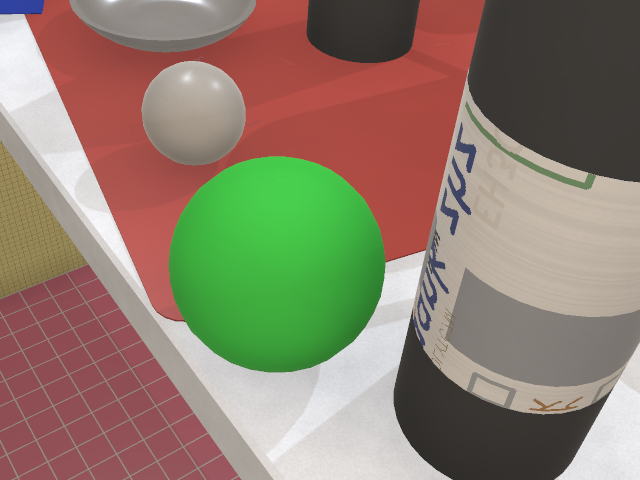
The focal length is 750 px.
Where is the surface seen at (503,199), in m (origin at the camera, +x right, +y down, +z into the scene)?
(0.038, -0.008, 0.156)

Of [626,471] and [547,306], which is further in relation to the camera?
[626,471]

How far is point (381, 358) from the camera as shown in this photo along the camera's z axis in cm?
25.2

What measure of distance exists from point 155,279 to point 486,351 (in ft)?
0.437

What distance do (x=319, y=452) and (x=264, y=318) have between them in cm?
5.0

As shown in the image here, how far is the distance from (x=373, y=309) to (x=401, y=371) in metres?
0.021

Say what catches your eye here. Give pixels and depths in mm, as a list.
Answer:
- bowl (164, 21): 406 mm

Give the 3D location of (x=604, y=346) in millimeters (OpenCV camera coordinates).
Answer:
(67, 25, 175)

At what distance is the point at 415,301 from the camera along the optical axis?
21.1 cm

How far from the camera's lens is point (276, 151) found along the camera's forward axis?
1.092 ft

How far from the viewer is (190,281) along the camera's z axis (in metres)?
0.209

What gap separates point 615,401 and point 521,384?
0.261ft

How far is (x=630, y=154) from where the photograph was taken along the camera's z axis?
13.7 cm

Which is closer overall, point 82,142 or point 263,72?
point 82,142

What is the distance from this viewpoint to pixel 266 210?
203mm

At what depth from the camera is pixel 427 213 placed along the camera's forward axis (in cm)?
30.9

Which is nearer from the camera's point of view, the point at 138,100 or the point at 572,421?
the point at 572,421

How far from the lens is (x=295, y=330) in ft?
0.672
